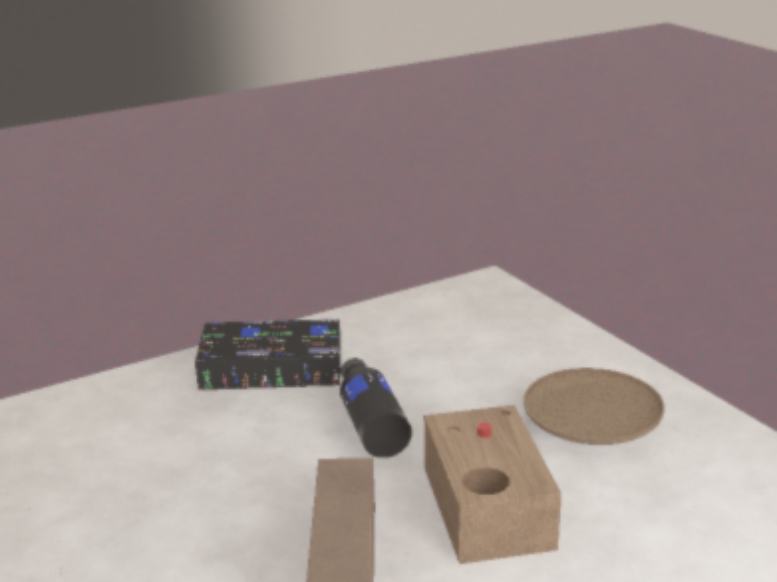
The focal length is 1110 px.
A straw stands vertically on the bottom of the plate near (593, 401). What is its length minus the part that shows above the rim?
~1.3 cm
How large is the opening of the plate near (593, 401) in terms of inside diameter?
~14.9 cm
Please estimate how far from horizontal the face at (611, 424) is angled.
~0 deg
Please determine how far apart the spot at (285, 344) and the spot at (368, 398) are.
~18.0 cm
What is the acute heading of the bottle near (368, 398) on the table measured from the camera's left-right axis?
~75 deg
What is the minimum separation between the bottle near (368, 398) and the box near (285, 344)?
~1.4 cm
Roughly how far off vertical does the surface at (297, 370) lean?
~0 deg
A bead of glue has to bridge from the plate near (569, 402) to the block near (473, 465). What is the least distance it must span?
~4.9 cm
